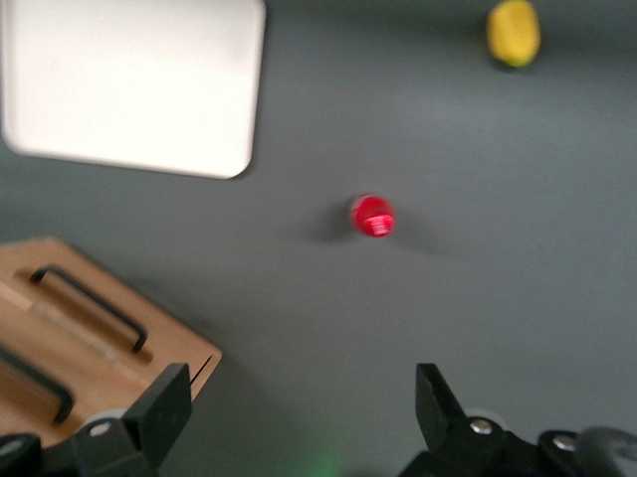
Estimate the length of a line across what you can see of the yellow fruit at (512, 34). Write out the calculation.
Real size ≈ 7.1 cm
Opposite edges: (486, 34), (540, 34)
Size in the image = 540 − 486 = 54 px
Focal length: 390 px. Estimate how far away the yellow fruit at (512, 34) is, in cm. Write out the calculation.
Distance from the camera = focal length × real size / size in the image = 390 × 7.1 / 54 = 51.3 cm
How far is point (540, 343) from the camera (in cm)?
63.0
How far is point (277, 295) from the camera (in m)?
0.624
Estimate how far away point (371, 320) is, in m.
0.629
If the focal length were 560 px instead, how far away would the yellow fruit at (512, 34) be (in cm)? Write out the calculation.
Distance from the camera = focal length × real size / size in the image = 560 × 7.1 / 54 = 73.6 cm
